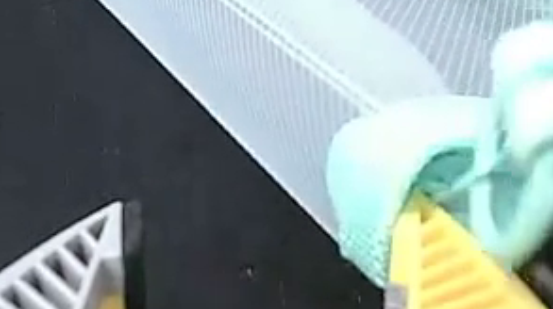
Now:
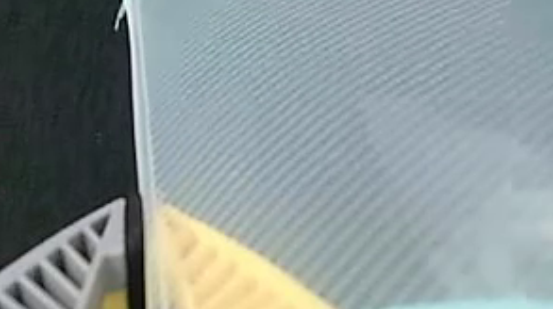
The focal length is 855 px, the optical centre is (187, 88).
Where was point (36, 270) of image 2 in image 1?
on the gripper
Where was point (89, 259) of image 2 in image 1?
on the gripper
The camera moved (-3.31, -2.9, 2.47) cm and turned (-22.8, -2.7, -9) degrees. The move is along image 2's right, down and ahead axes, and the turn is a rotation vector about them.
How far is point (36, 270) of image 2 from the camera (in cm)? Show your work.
Same point in image 1: it moves with the camera, so can't triangulate
Depth by eye ~ 11.2 cm
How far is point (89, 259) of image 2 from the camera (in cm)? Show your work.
Same point in image 1: it moves with the camera, so can't triangulate
Depth by eye ~ 11.9 cm
